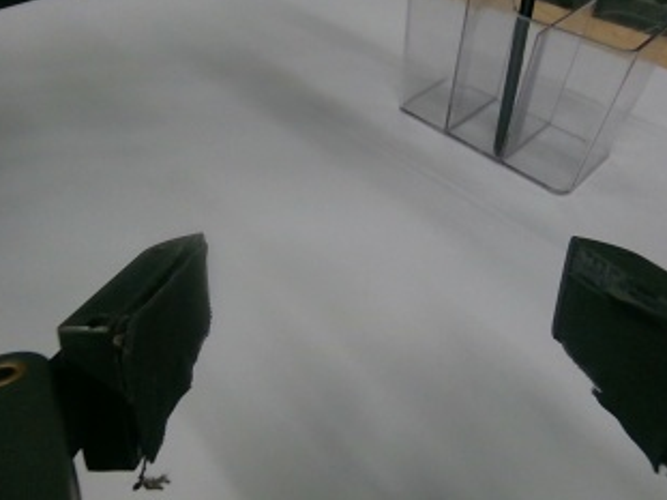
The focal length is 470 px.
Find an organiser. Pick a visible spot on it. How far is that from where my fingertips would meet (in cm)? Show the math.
Where the fingertips would meet: pixel (372, 269), depth ≈ 11.2 cm
Organiser: pixel (457, 48), depth ≈ 25.9 cm
Ahead = object depth − fingertip depth = 25.9 − 11.2 = 14.7 cm
Right of the fingertips ≈ 5.9 cm
Down from the fingertips ≈ -11.4 cm
Distance = √(ahead² + right² + down²) = √(14.7² + 5.9² + (-11.4)²) = 19.5 cm
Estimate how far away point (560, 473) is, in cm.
16.9
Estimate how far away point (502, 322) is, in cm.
21.1
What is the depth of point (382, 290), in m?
0.22
